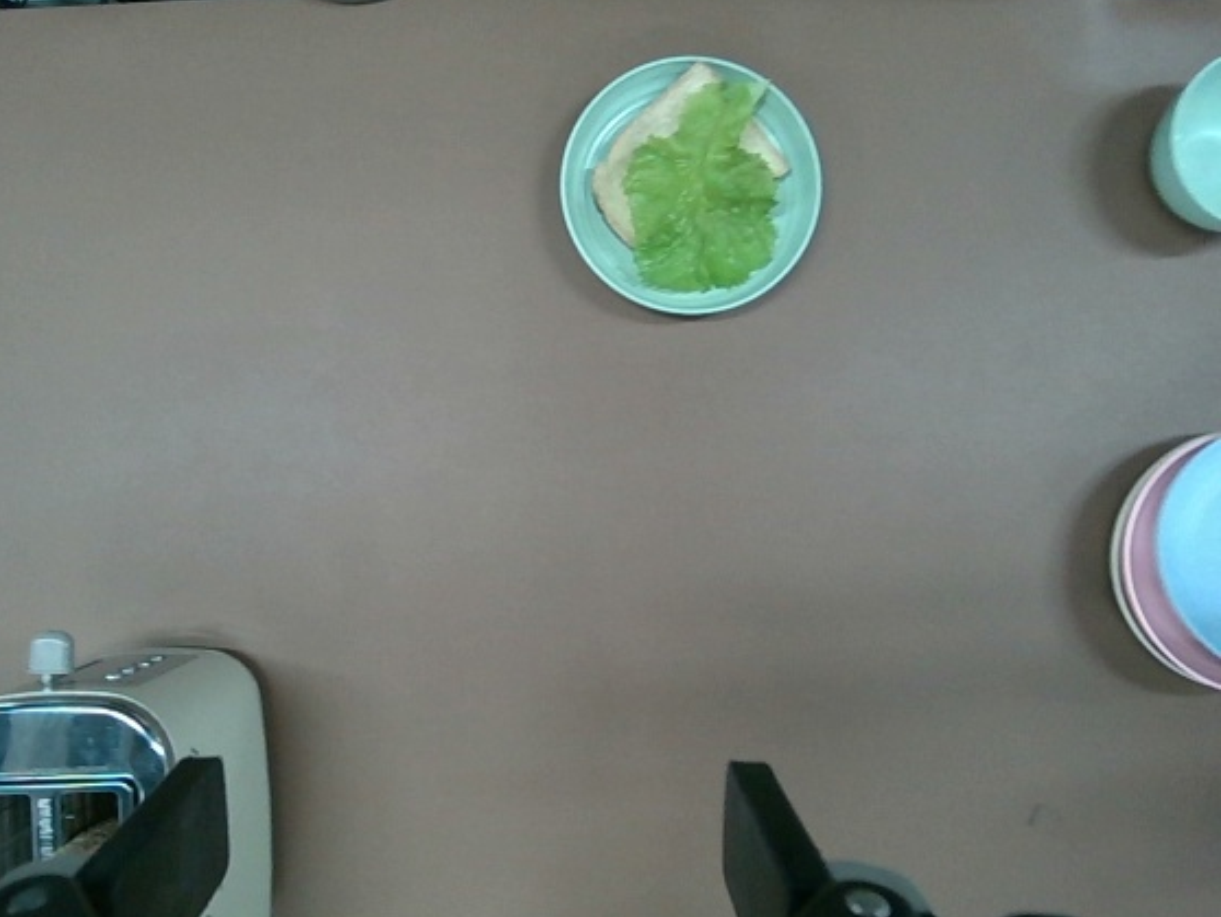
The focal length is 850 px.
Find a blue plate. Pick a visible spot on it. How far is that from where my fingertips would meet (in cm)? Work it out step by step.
Where the fingertips would meet: pixel (474, 813), depth ≈ 16.4 cm
Blue plate: pixel (1189, 521), depth ≈ 61.0 cm
Forward = object depth − fingertip depth = 61.0 − 16.4 = 44.6 cm
Right of the fingertips ≈ 49.0 cm
Down from the fingertips ≈ -4.1 cm
Total distance = √(forward² + right² + down²) = √(44.6² + 49.0² + (-4.1)²) = 66.4 cm
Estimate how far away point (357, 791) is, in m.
0.668
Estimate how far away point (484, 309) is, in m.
0.671
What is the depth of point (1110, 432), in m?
0.667
